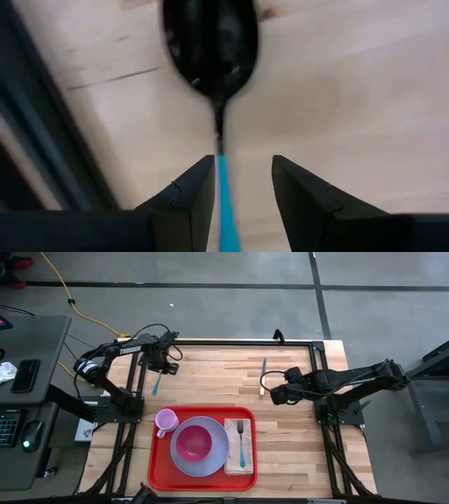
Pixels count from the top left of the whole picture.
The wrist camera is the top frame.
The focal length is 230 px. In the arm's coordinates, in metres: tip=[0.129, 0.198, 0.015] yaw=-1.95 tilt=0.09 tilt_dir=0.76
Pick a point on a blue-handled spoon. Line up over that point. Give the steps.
Blue-handled spoon: pixel (214, 49)
Spot straight below the gripper: (247, 149)
Offset right in the image ≈ -0.016 m
Offset up in the image ≈ 0.054 m
Image right, in the arm's axes = (cos(yaw), sin(yaw)) = (cos(-1.95), sin(-1.95)) = (-0.370, -0.929)
Image up, in the arm's axes = (-sin(yaw), cos(yaw)) = (0.929, -0.370)
Move = offset right × image right + offset up × image up = -0.016 × (-0.370, -0.929) + 0.054 × (0.929, -0.370) = (0.056, -0.005) m
Target = tip + move = (0.129, 0.198) + (0.056, -0.005) = (0.185, 0.193) m
Length of the move = √(0.056² + (-0.005)²) = 0.056 m
Lined up to begin with (within 0.02 m)? 0.056 ≥ 0.02, so no
